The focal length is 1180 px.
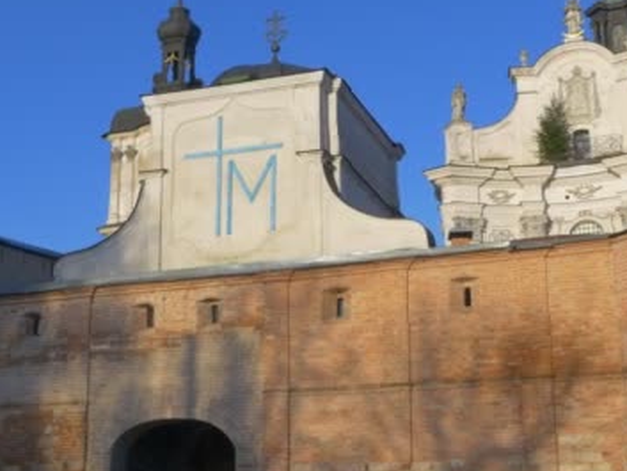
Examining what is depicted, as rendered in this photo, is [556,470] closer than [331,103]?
Yes

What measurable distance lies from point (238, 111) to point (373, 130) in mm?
4435

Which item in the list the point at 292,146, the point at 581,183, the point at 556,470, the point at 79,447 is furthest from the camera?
the point at 581,183

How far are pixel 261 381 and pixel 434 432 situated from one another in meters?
3.13

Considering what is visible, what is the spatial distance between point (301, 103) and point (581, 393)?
10430 mm

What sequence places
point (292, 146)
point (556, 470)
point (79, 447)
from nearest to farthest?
point (556, 470) < point (79, 447) < point (292, 146)

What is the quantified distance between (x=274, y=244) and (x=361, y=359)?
5947mm

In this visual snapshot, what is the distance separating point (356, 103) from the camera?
89.5ft

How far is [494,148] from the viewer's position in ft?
129

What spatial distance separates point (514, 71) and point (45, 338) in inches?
921

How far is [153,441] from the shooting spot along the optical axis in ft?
71.9

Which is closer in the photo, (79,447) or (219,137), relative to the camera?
(79,447)

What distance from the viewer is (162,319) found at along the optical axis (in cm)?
2077

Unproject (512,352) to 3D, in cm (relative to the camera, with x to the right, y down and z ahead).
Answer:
(309, 182, 1815)

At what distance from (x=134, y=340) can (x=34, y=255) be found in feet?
37.7

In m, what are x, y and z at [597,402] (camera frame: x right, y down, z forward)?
(4.26, 2.51, 17.45)

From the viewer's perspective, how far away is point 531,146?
3905 cm

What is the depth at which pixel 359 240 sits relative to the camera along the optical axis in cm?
2401

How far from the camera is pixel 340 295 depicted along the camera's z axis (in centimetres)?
1966

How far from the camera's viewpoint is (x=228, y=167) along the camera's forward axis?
25.5m

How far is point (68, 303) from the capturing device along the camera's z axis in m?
21.5

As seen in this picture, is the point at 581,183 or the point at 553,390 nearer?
the point at 553,390

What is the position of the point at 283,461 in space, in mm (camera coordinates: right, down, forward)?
(-487, 3646, 19101)
